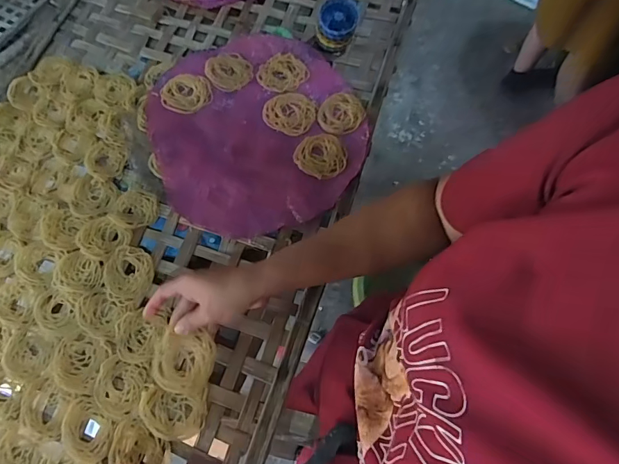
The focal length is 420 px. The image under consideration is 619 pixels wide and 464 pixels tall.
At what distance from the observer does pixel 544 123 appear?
350 millimetres

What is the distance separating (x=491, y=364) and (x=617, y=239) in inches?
3.65

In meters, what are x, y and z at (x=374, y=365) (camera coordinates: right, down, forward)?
(0.059, 0.129, 0.408)

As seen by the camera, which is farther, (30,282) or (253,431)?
(30,282)

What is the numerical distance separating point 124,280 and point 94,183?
17.0cm

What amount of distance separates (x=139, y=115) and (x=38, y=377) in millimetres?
407

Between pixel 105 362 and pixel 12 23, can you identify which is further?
pixel 12 23

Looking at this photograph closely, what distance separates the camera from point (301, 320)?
0.519m

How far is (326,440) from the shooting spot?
430mm

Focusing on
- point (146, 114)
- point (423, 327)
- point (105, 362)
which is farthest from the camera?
point (146, 114)

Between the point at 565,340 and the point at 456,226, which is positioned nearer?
the point at 565,340

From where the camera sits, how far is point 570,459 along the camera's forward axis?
21.7 cm

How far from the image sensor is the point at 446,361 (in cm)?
28.9

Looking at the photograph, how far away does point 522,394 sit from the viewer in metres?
0.244

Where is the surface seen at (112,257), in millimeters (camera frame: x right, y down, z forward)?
(-274, 36, 547)

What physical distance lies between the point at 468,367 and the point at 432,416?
0.135 ft

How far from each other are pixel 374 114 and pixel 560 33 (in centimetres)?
111.4

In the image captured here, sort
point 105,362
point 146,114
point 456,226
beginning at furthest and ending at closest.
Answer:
point 146,114 > point 105,362 > point 456,226

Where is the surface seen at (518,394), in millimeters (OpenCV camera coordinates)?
(113, 91, 246)

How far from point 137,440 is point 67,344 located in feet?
0.497

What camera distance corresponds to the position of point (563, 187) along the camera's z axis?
271mm

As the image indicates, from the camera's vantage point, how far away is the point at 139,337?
0.502 m

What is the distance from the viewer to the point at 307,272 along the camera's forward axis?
17.87 inches
